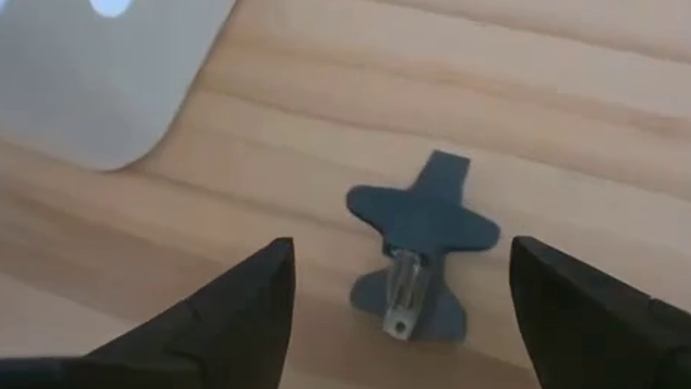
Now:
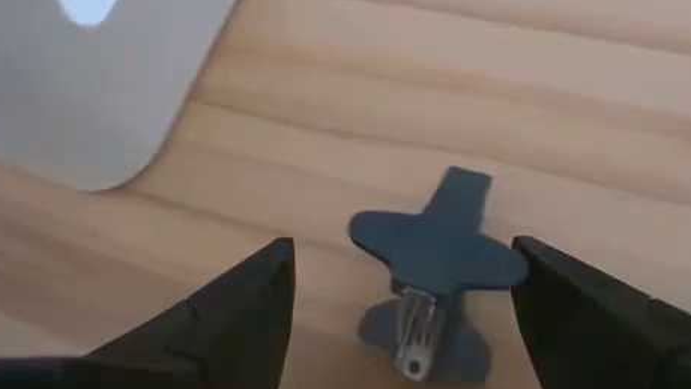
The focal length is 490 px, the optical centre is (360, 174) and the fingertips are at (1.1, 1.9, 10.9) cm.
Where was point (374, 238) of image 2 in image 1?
[369, 208]
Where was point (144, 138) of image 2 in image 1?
[152, 123]
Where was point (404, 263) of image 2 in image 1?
[395, 231]
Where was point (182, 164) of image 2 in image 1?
[188, 146]
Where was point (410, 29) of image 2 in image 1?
[400, 26]
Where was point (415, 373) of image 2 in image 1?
[401, 333]
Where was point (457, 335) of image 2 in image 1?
[439, 300]
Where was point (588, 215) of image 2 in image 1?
[558, 197]
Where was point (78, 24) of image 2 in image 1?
[102, 16]
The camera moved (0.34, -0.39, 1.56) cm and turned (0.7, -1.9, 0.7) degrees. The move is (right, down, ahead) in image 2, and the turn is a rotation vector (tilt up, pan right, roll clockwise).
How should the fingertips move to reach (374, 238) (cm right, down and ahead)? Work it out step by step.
Match in image 1: (369, 208)
Lens distortion: small
Corrected for the turn = (369, 208) rotated by (-0.7, 1.9, -0.7) degrees = (386, 214)
Shift in y = 214 − 238 = -24 px
Pixels from centre = 214 − 174 = 40 px
Depth = (focal length × move down − pixels from centre × move ahead) / shift = (490 × (-0.39) − 40 × 1.56) / (-24) = (-191.1 − 62.4) / (-24) = -253.5 / (-24) = 10.6 cm
Right of the camera = (x − centre x) × depth / focal length = (374 − 360) × 10.6 / 490 = 0.3 cm
Down from the camera = (y − centre y) × depth / focal length = (238 − 174) × 10.6 / 490 = 1.4 cm
Offset = (right, down, depth) − fingertips = (0.3, 1.4, 10.6) − (1.1, 1.9, 10.9) = (-0.8, -0.5, -0.3) cm
Between the fingers? yes
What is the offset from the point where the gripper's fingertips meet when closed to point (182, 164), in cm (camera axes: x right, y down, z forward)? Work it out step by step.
Match in image 1: (188, 146)
Lens distortion: small
Corrected for the turn = (188, 146) rotated by (-0.7, 1.9, -0.7) degrees = (206, 154)
Shift in x = 206 − 182 = 24 px
Pixels from centre = 206 − 360 = -154 px
Depth = (focal length × move right − pixels from centre × move ahead) / shift = (490 × 0.34 − (-154) × 1.56) / 24 = (166.6 − (-240.24)) / 24 = 406.84 / 24 = 17.0 cm
Right of the camera = (x − centre x) × depth / focal length = (182 − 360) × 17.0 / 490 = -6.2 cm
Down from the camera = (y − centre y) × depth / focal length = (164 − 174) × 17.0 / 490 = -0.3 cm
Offset = (right, down, depth) − fingertips = (-6.2, -0.3, 17.0) − (1.1, 1.9, 10.9) = (-7.3, -2.2, 6.1) cm
Between the fingers? no
